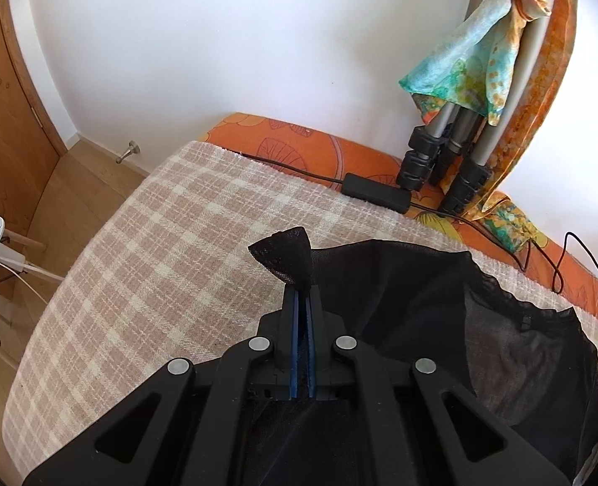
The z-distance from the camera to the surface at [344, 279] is 18.6 centimetres.
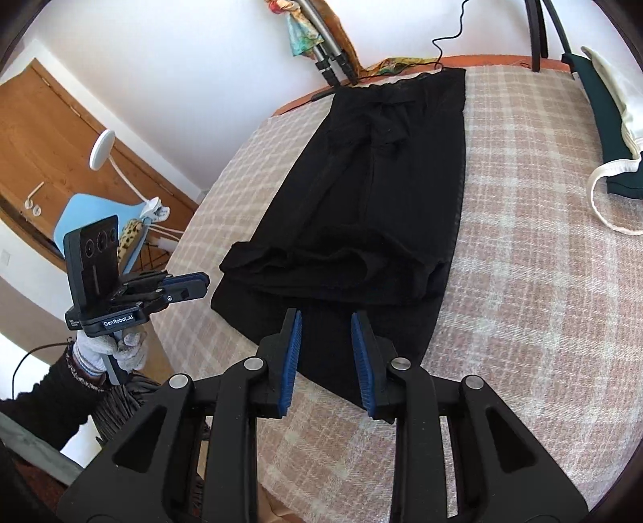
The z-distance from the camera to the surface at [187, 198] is 155.1 centimetres.
